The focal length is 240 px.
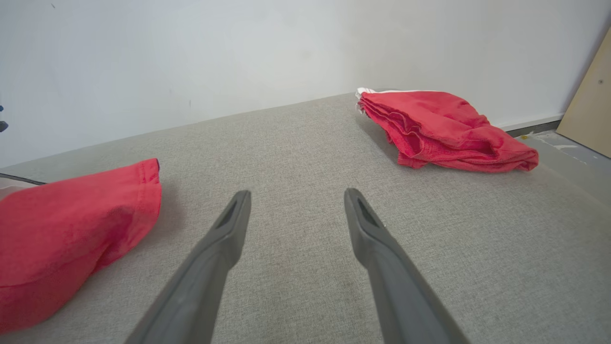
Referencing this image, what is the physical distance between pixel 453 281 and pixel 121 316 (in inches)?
9.63

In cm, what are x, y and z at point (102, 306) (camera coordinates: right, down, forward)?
(-15.7, 9.1, 17.3)

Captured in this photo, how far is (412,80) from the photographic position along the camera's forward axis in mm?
647

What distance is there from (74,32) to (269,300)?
0.677 meters

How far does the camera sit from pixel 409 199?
0.727 feet

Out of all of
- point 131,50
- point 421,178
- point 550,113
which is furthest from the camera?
point 550,113

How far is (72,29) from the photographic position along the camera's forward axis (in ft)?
1.486

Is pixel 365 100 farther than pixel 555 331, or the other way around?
pixel 365 100

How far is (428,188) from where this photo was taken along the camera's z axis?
0.754 ft

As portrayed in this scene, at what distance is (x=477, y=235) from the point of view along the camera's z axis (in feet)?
0.621

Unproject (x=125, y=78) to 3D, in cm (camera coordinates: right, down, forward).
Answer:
(-41.4, -25.5, 52.3)

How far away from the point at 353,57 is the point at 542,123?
77.6 cm

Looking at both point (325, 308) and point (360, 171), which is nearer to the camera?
point (325, 308)

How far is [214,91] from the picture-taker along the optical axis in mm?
575

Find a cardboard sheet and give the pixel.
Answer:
[586,105]

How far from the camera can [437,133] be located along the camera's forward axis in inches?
8.66

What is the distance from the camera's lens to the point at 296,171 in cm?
26.5

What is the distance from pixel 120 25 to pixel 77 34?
9.3 cm
